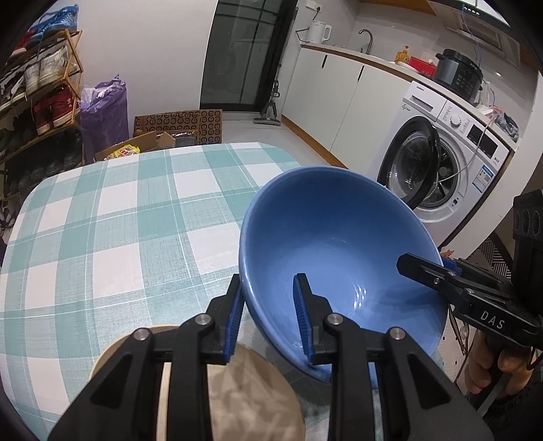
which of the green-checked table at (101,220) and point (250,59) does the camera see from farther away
Point (250,59).
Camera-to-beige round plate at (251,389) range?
151 mm.
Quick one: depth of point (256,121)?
1750 mm.
